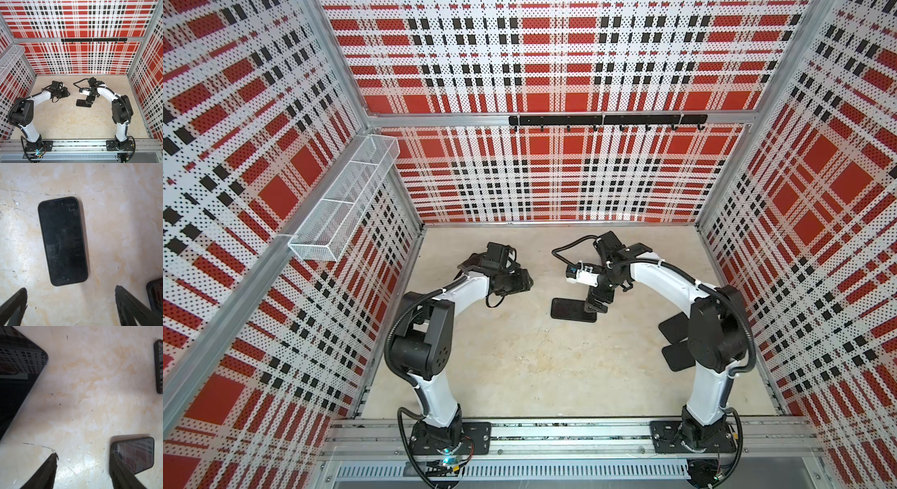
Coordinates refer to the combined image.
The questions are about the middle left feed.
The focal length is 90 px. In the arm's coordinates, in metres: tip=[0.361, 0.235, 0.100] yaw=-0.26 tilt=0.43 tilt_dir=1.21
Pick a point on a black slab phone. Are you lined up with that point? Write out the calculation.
Black slab phone: pixel (62, 242)
Where the gripper would land: (68, 268)
Error right in the picture ~ -0.010 m
Error up in the picture ~ 0.048 m
Picture right, in the arm's axes = (cos(yaw), sin(yaw)) = (cos(-0.26), sin(-0.26)) = (0.966, -0.257)
Picture up, in the arm's axes = (-sin(yaw), cos(yaw)) = (0.257, 0.966)
Move = error right * picture right + error up * picture up = -0.010 * (0.966, -0.257) + 0.048 * (0.257, 0.966) = (0.003, 0.049) m
New position = tip + move = (0.361, 0.235) + (0.003, 0.049) = (0.364, 0.284) m
Distance to move = sqrt(0.003**2 + 0.049**2) = 0.049 m
Lined up (within 0.02 m)? 0.049 >= 0.02, so no
